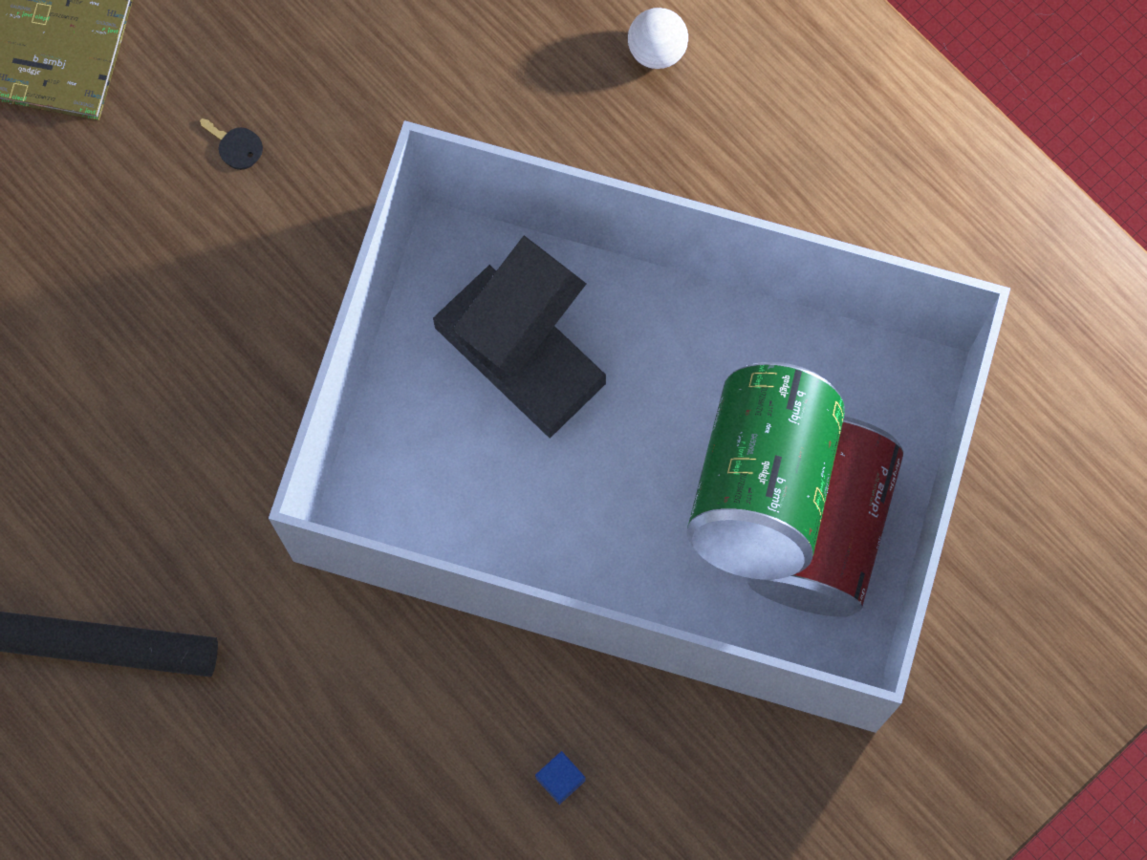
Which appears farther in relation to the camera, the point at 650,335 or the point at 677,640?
the point at 650,335

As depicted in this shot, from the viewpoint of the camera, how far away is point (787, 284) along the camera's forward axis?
1.472m

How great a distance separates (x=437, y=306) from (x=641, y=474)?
0.174m

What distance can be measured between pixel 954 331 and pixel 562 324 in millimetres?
251

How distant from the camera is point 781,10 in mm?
1560

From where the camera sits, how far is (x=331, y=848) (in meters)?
1.413

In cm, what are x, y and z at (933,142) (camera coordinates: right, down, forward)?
(23.9, -19.1, 153.4)

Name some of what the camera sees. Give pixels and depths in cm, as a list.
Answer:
- can (767, 471): 131.6 cm
- cube (560, 778): 140.2 cm

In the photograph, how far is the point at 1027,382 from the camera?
1.490 metres

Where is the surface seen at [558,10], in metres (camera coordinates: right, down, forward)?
(-0.010, -0.284, 1.561)

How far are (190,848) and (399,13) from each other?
0.569 m

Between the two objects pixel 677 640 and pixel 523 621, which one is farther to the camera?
pixel 523 621

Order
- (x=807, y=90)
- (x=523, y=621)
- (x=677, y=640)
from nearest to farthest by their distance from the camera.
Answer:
(x=677, y=640)
(x=523, y=621)
(x=807, y=90)

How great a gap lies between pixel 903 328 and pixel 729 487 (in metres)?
0.233

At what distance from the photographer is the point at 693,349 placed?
1.494 meters

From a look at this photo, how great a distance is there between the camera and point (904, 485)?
146.9 cm

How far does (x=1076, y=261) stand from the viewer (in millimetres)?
1512

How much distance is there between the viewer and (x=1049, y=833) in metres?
2.325
